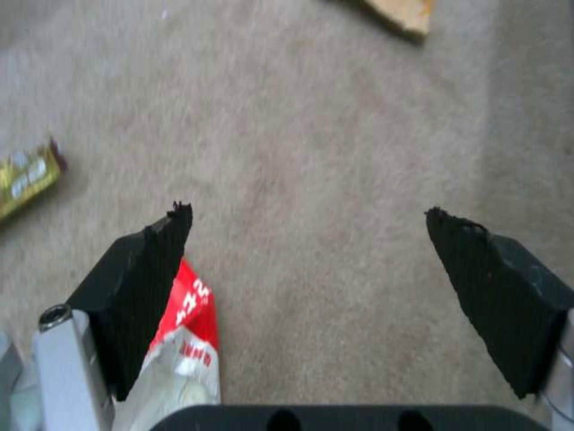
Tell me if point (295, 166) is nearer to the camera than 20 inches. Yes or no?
yes
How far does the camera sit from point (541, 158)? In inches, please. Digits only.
14.2
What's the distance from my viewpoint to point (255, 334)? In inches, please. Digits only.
9.7
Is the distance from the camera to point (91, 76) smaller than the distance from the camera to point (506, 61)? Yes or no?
yes
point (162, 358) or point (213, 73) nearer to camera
point (162, 358)
